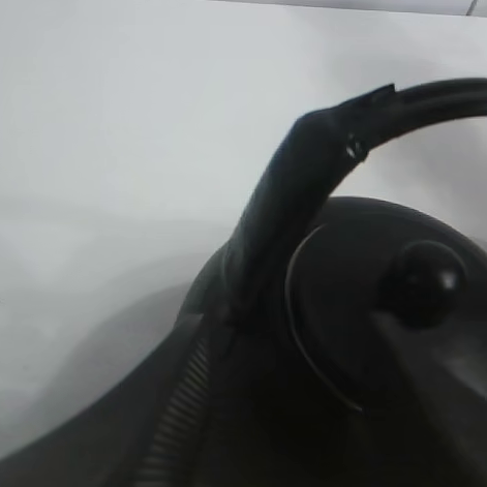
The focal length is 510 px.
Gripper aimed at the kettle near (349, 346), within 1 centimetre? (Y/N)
N
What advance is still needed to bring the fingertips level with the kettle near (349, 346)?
0.016 metres
